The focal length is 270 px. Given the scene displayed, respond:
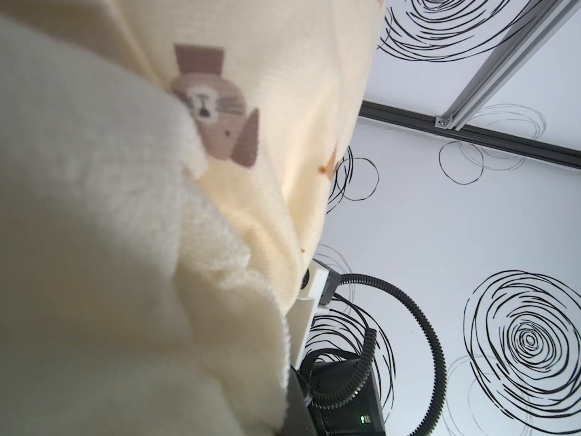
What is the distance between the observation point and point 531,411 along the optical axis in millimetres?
621

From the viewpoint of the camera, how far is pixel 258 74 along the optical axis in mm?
67

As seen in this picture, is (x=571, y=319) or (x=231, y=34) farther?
(x=571, y=319)

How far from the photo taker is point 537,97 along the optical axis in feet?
2.05

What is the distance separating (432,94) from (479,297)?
1.560ft

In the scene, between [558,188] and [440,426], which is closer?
[440,426]

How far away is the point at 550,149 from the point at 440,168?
274mm

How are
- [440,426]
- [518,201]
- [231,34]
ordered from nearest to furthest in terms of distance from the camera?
[231,34], [440,426], [518,201]

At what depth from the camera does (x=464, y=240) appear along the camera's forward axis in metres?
0.71

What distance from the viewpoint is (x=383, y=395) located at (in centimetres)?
62.2

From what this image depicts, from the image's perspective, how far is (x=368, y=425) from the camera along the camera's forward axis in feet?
0.84

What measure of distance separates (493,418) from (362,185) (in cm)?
55.6

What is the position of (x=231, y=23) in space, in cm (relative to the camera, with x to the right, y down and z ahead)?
(-1.3, -4.1, 5.9)

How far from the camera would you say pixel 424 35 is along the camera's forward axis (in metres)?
0.55

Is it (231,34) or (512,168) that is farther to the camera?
(512,168)

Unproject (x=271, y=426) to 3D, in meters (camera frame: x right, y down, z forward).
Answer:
(-0.005, 0.045, 0.063)

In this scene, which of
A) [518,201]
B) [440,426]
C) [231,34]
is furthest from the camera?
[518,201]

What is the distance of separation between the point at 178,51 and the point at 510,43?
2.303ft

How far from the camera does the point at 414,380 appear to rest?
24.82 inches

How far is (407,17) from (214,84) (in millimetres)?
622

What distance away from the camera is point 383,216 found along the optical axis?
0.72 m

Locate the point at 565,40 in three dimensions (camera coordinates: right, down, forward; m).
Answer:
(0.484, -0.295, 0.502)

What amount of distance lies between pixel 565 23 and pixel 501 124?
0.31m
